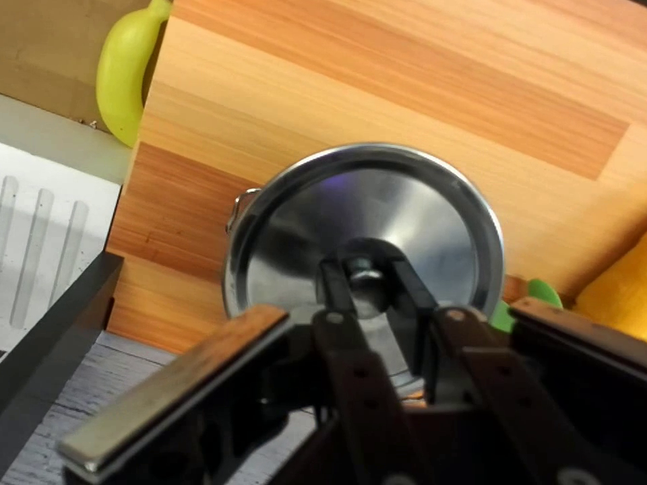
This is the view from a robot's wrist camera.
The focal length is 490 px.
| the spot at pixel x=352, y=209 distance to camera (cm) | 16.7 |
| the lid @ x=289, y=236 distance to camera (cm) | 16.8 |
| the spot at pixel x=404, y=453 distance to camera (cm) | 7.5 |
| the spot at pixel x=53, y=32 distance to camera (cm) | 31.0 |
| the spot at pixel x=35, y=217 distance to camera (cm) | 24.8 |
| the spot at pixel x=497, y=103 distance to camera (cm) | 24.2 |
